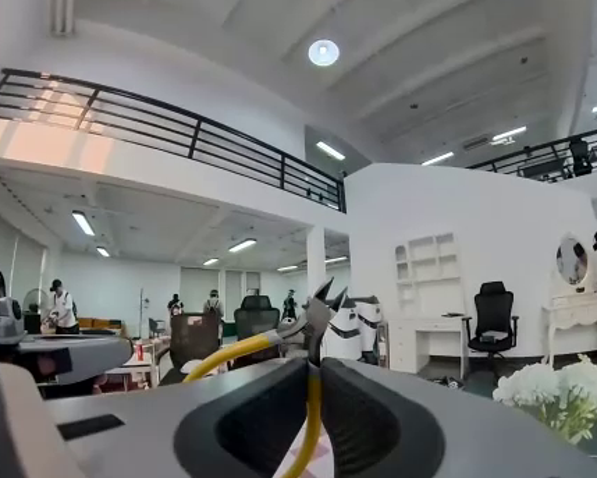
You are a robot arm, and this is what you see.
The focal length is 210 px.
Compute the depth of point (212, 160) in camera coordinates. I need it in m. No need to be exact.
3.0
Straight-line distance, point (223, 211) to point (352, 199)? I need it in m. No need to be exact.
2.4
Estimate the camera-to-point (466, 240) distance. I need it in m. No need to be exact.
2.4
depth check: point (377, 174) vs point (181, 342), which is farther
point (377, 174)
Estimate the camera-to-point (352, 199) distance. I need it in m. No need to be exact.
4.1
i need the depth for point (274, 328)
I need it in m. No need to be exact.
2.2
